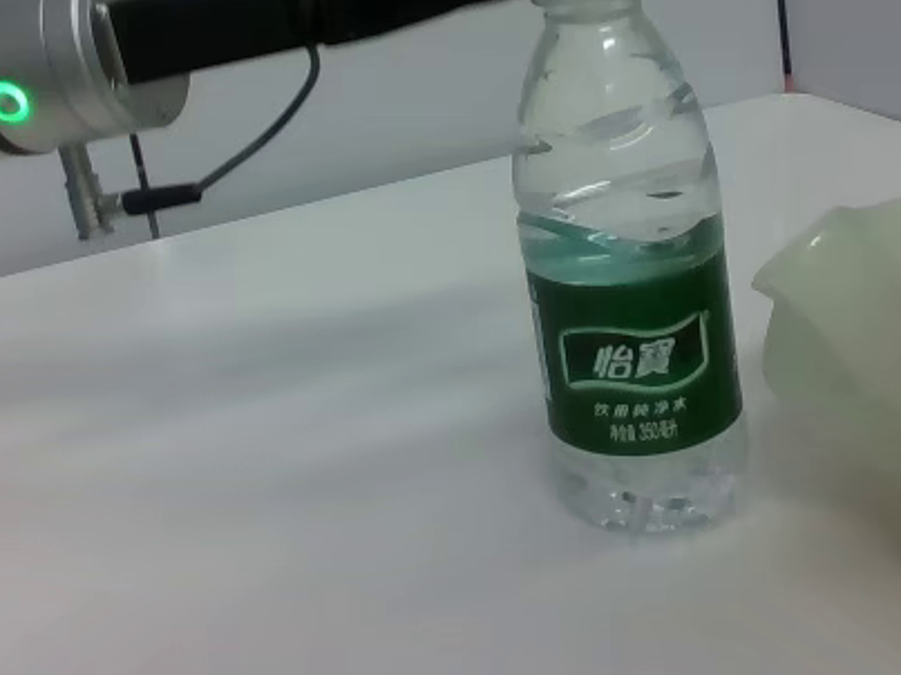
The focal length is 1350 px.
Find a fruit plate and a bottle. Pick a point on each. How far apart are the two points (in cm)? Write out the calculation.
Fruit plate: pixel (888, 293), depth ≈ 46.1 cm
Bottle: pixel (615, 170), depth ≈ 37.8 cm
Offset across the image ≈ 11.0 cm
Depth offset = 46.1 - 37.8 = 8.3 cm
Distance = √(offset across the image² + depth offset²) = √(11.0² + 8.3²) = 13.8 cm
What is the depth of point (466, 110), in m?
0.832
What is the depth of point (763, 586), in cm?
37.6
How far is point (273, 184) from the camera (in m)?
0.809
